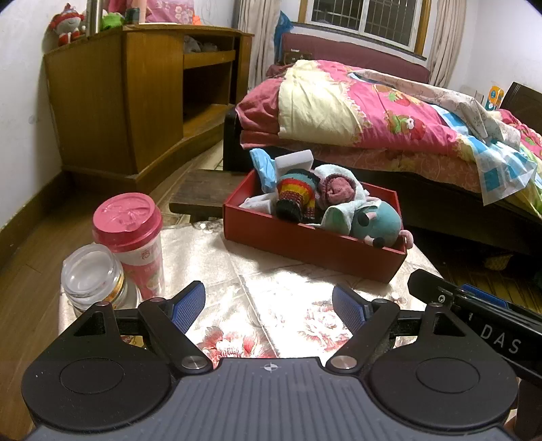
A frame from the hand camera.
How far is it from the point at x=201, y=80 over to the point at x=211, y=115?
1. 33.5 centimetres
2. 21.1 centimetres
1.

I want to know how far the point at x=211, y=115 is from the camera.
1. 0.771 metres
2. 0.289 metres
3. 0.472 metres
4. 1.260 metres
4.

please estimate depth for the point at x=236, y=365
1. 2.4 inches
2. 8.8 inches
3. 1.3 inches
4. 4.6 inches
1.

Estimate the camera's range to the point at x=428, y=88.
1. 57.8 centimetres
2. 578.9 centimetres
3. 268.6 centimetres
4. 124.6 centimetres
1.

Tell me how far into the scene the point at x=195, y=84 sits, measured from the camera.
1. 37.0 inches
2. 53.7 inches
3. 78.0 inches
2.

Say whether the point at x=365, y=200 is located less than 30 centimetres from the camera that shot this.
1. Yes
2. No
2.

